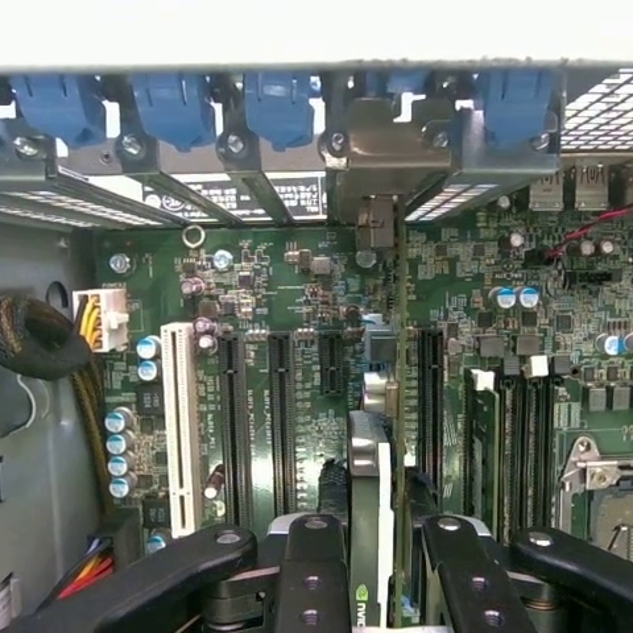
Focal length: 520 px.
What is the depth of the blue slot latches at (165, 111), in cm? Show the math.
Real span: about 1.2 cm
Endpoints: (140, 117), (209, 101)
Span in pixels = sqrt((209 - 140)^2 + (117 - 101)^2) = 71 px
Distance from the camera = focal length * real span / span in pixels = 520 * 1.2 / 71 = 8.8 cm
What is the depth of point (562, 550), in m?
0.094
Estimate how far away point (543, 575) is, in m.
0.092
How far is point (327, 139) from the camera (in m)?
0.103
